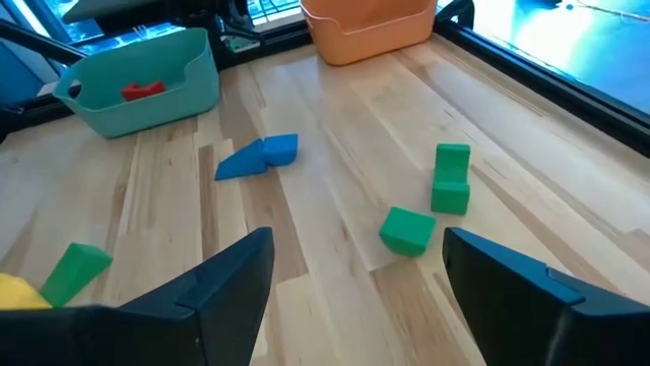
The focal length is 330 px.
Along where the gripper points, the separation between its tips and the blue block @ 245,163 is 252 mm.
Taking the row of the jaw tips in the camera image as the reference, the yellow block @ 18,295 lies below it.
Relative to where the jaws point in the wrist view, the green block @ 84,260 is 108 mm down.
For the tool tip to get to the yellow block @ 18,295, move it 262 mm to the left, 120 mm down and 119 mm forward.
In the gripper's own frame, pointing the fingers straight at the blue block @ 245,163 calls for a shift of 106 mm to the left and 50 mm down.
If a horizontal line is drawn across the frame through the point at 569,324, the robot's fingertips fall above it.
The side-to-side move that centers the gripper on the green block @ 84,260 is 228 mm to the left.
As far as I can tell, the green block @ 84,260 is 287 mm from the camera.
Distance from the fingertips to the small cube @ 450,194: 184 mm.
